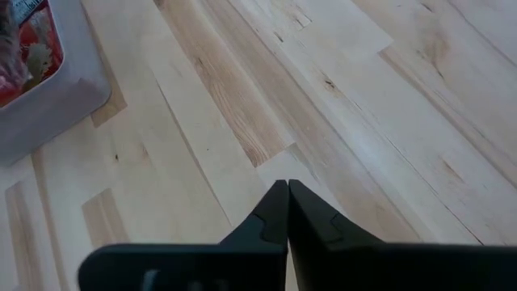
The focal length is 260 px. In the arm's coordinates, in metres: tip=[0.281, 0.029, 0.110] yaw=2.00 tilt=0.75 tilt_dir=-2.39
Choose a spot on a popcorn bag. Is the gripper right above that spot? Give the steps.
Popcorn bag: pixel (31, 52)
Spot straight below the gripper: (311, 215)
Error right in the picture ≈ -0.271 m
Error up in the picture ≈ 0.162 m
Picture right, in the arm's axes = (cos(yaw), sin(yaw)) = (cos(2.00), sin(2.00)) = (-0.416, 0.909)
Picture up, in the arm's axes = (-sin(yaw), cos(yaw)) = (-0.909, -0.416)
Move = error right × picture right + error up × picture up = -0.271 × (-0.416, 0.909) + 0.162 × (-0.909, -0.416) = (-0.035, -0.314) m
New position = tip + move = (0.281, 0.029) + (-0.035, -0.314) = (0.246, -0.285) m
Length of the move = √((-0.035)² + (-0.314)²) = 0.316 m
Lined up (within 0.02 m)? 0.316 ≥ 0.02, so no
